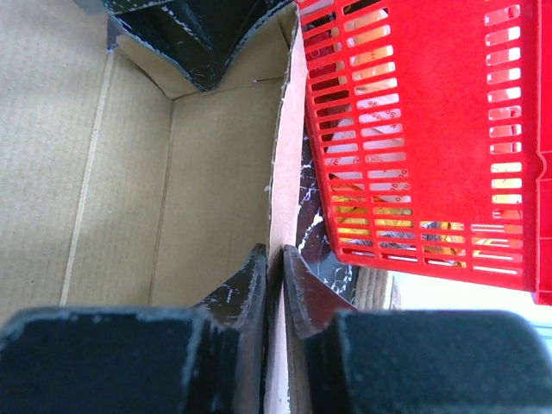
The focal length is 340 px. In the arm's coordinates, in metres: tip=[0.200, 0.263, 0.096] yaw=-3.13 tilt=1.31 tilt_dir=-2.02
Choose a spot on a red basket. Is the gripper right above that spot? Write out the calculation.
Red basket: pixel (429, 92)
Going straight down, the gripper lands at: (145, 259)
Error right in the image ≈ 0.195 m
Error up in the image ≈ 0.156 m
Image right, in the arm's axes = (cos(yaw), sin(yaw)) = (cos(-3.13), sin(-3.13)) = (-1.000, -0.012)
Image up, in the arm's axes = (-sin(yaw), cos(yaw)) = (0.012, -1.000)
Move = error right · image right + error up · image up = 0.195 · (-1.000, -0.012) + 0.156 · (0.012, -1.000) = (-0.193, -0.158) m
Goal = tip + move = (0.200, 0.263) + (-0.193, -0.158) = (0.007, 0.105) m
Length of the move = √((-0.193)² + (-0.158)²) = 0.249 m
Lined up (within 0.02 m)? 0.249 ≥ 0.02, so no
